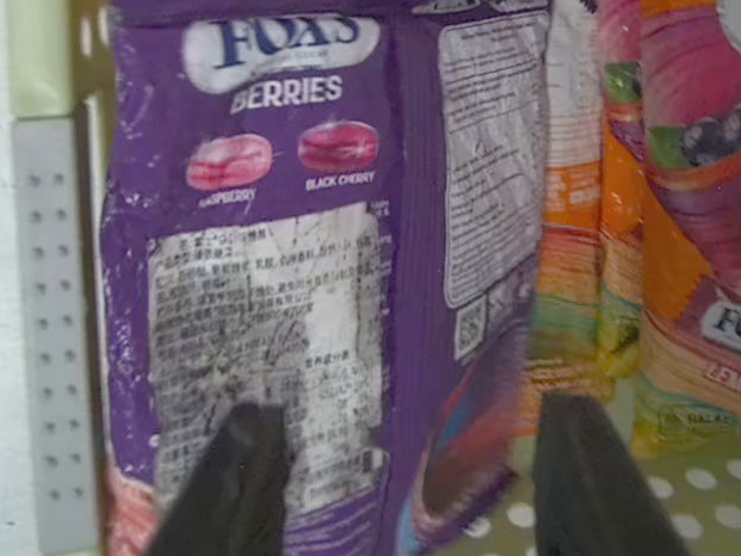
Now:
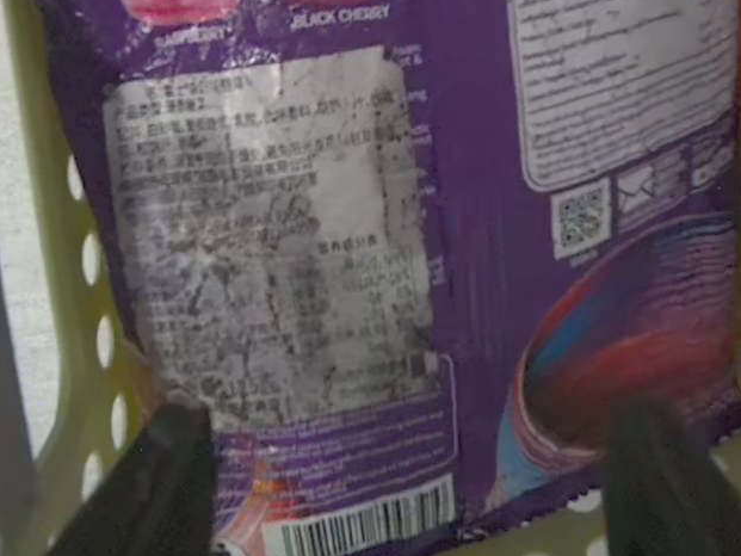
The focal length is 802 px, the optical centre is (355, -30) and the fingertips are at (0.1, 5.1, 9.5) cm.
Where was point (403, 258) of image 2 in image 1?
[366, 368]
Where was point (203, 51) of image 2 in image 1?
[234, 209]
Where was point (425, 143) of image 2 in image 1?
[388, 274]
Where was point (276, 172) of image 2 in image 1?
[283, 303]
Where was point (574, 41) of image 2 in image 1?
[476, 195]
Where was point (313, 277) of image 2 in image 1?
[298, 388]
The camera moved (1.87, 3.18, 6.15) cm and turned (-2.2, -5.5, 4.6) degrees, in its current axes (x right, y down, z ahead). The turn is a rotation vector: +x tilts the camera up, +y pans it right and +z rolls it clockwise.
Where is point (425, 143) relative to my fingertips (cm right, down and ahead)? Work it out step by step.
In image 1: (388, 274)
Lens distortion: small, but non-square pixels can throw off triangulation
Depth ≈ 13.5 cm
Right of the camera ≈ 1.2 cm
Down from the camera ≈ 2.7 cm
Offset = (right, down, depth) - fingertips = (1.2, 2.7, 13.5) - (0.1, 5.1, 9.5) = (1.1, -2.4, 4.0) cm
Between the fingers? no
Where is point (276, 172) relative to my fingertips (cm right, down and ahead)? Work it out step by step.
In image 1: (283, 303)
Lens distortion: small
Corrected for the turn = (283, 303) rotated by (2.2, 5.5, -4.6) degrees = (386, 268)
Disparity in x = 386 - 276 = 110 px
Pixels from centre = 386 - 355 = 31 px
Depth = (focal length · move right - pixels from centre · move ahead) / disparity = (802 · 1.87 - 31 · 6.15) / 110 = (1499.74 - 190.65) / 110 = 1309.09 / 110 = 11.9 cm
Right of the camera ≈ -1.2 cm
Down from the camera ≈ 2.8 cm
Offset = (right, down, depth) - fingertips = (-1.2, 2.8, 11.9) - (0.1, 5.1, 9.5) = (-1.3, -2.3, 2.4) cm
Between the fingers? no
